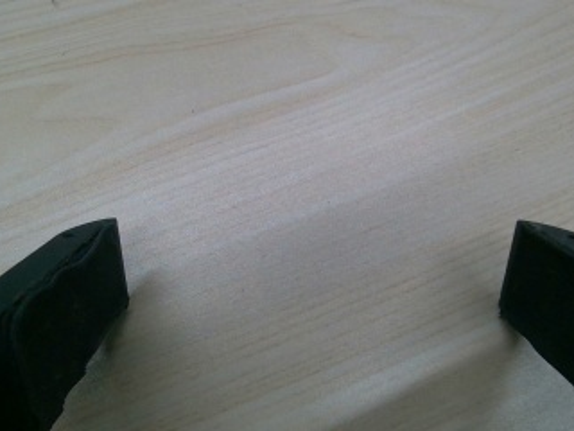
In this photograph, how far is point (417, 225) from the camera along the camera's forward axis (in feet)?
0.353

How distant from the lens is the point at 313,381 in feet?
0.295

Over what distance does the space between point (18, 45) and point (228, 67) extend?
77 millimetres

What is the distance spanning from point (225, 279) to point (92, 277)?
3.4cm

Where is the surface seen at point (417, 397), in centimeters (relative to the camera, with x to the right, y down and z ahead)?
(3.0, 4.1, 8.9)

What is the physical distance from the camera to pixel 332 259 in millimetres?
103

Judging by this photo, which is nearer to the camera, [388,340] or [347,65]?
[388,340]

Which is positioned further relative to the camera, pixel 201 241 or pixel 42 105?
pixel 42 105

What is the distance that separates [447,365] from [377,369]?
0.017 meters

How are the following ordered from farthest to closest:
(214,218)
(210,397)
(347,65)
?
1. (347,65)
2. (214,218)
3. (210,397)

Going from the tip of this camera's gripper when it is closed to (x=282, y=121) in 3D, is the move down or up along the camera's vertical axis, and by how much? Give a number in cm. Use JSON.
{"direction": "up", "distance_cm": 3.7}

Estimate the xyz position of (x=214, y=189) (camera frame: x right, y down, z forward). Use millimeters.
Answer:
(-21, -7, 112)

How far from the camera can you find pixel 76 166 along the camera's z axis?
0.115 meters

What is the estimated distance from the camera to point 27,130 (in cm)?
12.0

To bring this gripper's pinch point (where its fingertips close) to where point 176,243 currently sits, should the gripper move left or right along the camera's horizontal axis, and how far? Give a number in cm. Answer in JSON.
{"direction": "left", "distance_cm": 3.7}

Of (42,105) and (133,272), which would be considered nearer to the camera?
(133,272)

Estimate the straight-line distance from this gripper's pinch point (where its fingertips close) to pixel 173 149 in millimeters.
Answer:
50

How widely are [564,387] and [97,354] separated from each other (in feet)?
0.357

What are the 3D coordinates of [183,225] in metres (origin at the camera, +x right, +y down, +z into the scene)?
(-0.028, 0.003, 0.107)

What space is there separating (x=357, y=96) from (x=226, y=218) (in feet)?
0.196

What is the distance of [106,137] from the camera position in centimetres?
12.0

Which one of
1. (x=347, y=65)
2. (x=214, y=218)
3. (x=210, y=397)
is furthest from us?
(x=347, y=65)

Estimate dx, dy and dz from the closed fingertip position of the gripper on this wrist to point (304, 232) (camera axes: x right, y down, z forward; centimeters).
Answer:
(-0.2, -0.3, -0.7)

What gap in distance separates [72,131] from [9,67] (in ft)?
0.133

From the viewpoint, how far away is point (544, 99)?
0.128 metres

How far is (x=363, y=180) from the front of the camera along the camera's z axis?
0.114 meters

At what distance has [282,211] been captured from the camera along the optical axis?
0.358 ft
